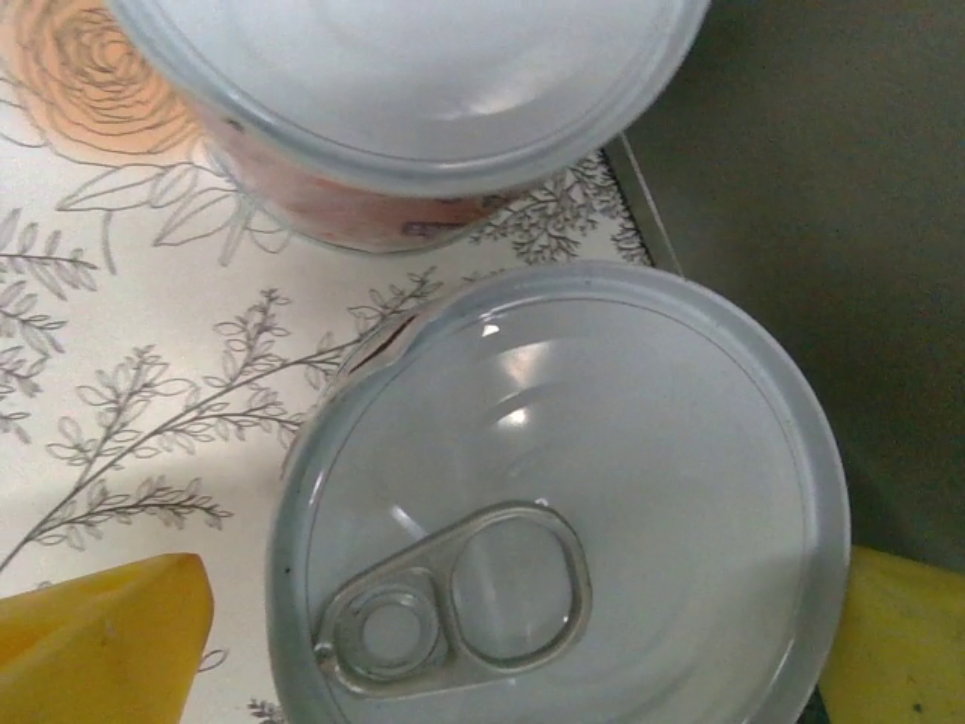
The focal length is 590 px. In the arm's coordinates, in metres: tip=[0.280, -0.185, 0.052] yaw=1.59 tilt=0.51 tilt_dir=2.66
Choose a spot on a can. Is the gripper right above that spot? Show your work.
Can: at (564, 509)
Going straight down, the gripper lands at: (498, 577)
Error right in the picture ~ 0.006 m
Error up in the picture ~ 0.014 m
Picture right, in the arm's axes = (cos(yaw), sin(yaw)) = (cos(1.59), sin(1.59)) = (-0.019, 1.000)
Picture up, in the arm's axes = (-sin(yaw), cos(yaw)) = (-1.000, -0.019)
Move = error right * picture right + error up * picture up = 0.006 * (-0.019, 1.000) + 0.014 * (-1.000, -0.019) = (-0.014, 0.006) m
New position = tip + move = (0.280, -0.185) + (-0.014, 0.006) = (0.266, -0.179) m
Length of the move = sqrt((-0.014)**2 + 0.006**2) = 0.015 m
Lined up (within 0.02 m)? 0.015 < 0.02, so yes
